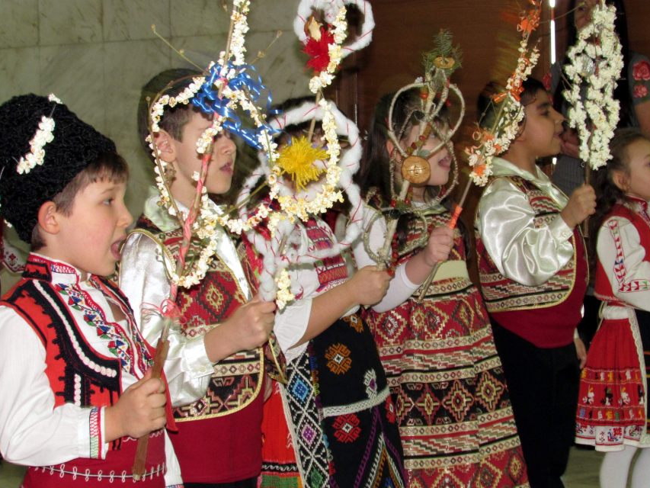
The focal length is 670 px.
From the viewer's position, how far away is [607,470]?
254 centimetres

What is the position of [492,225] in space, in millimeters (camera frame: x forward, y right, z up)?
(2337, 585, 65)

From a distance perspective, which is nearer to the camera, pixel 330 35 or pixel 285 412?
pixel 330 35

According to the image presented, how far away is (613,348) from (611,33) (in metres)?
1.19

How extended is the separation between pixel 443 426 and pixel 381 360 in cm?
28

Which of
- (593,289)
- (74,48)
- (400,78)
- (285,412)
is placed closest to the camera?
(285,412)

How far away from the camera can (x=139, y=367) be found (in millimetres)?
1339

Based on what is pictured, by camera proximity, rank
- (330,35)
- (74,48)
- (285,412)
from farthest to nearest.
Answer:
(74,48) → (285,412) → (330,35)

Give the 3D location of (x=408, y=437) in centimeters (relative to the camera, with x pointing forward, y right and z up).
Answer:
(199, 25, -57)

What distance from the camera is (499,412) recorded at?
2073 mm

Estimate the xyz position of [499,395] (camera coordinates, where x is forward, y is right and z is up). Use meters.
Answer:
(2.09, 0.54, -0.47)

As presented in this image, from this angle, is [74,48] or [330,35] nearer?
[330,35]

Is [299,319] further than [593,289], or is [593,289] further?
[593,289]

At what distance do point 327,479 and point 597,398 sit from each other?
4.46ft

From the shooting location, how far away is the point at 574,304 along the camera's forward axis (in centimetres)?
233

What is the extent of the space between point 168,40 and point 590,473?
3.12m

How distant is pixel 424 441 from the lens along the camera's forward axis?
198 centimetres

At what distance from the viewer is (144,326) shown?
1.49 m

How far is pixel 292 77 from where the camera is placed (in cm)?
344

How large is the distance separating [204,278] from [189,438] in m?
0.36

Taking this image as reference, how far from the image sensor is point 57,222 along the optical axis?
1.28 m

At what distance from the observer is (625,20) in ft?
10.7

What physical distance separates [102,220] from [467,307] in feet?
3.95
